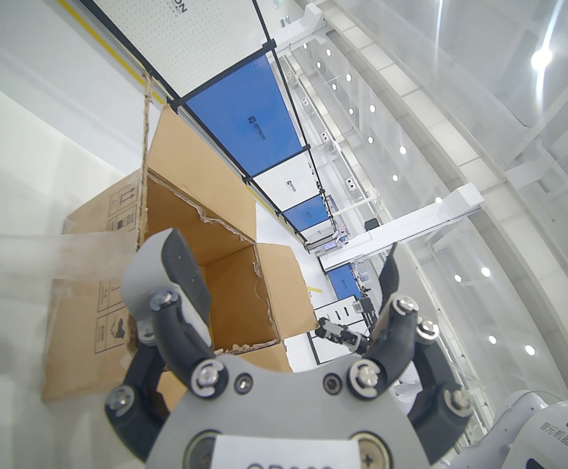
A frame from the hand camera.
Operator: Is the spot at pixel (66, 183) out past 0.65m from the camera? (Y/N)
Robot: N
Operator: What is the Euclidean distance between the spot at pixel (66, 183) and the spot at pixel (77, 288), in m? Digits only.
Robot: 0.22
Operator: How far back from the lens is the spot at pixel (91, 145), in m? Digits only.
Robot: 1.05
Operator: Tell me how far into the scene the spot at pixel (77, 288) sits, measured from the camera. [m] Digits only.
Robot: 0.21
